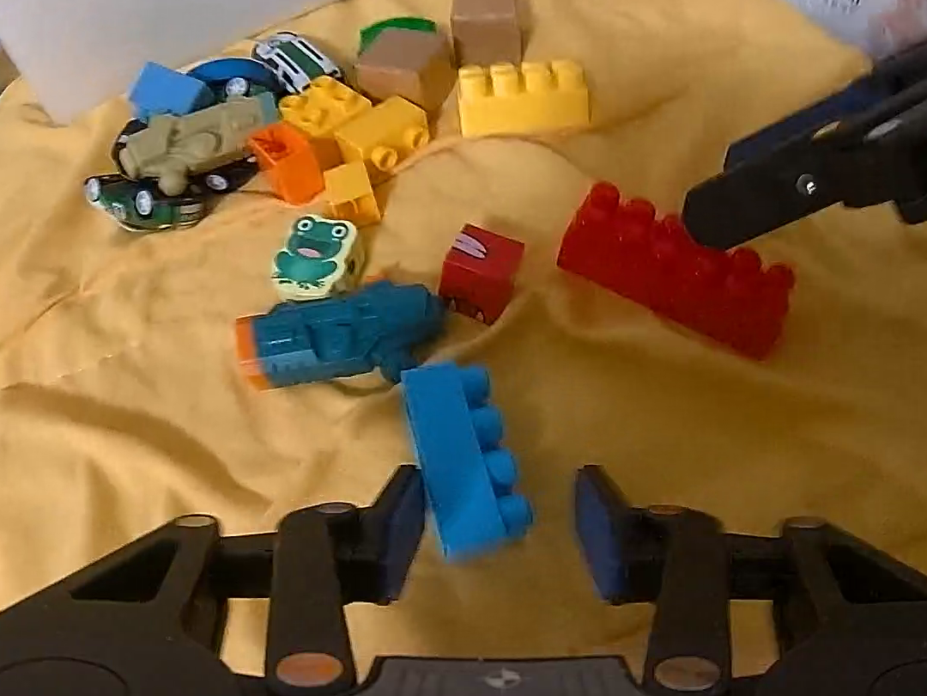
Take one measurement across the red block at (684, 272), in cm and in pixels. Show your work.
Physical size ~ 7.2 cm
Endpoints: (572, 220), (784, 319)
Size in pixels = sqrt((784 - 572)**2 + (319 - 220)**2) = 234 px
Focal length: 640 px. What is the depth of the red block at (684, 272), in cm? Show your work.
Distance = focal length * physical size / size in pixels = 640 * 7.2 / 234 = 19.7 cm
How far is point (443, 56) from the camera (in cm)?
24.8
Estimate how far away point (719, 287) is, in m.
0.183
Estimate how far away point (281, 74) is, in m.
0.258
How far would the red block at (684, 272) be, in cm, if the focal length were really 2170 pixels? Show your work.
Distance = focal length * physical size / size in pixels = 2170 * 7.2 / 234 = 66.8 cm
